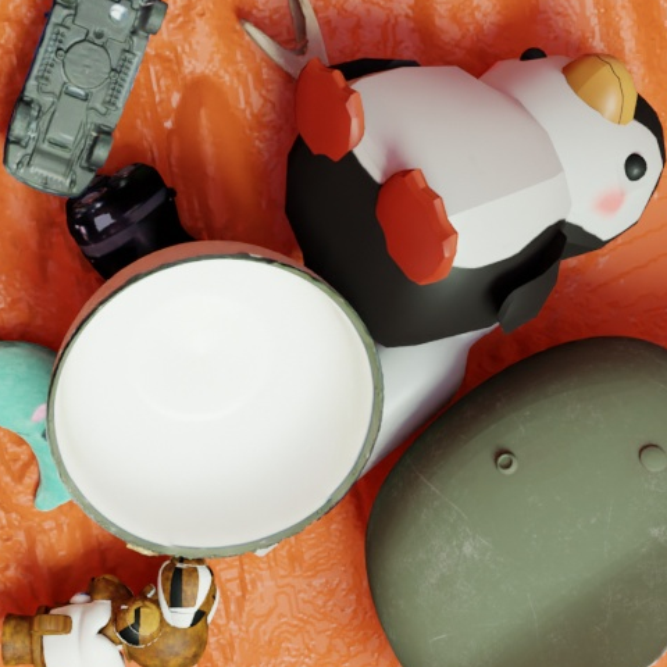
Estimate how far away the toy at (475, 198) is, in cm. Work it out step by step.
Endpoints: (285, 181), (660, 181)
Real span ≈ 18.3 cm
Span in pixels = 660 − 285 = 375 px
Focal length ≈ 1280 px
Depth = focal length × real span / span in pixels = 1280 × 18.3 / 375 = 62.5 cm
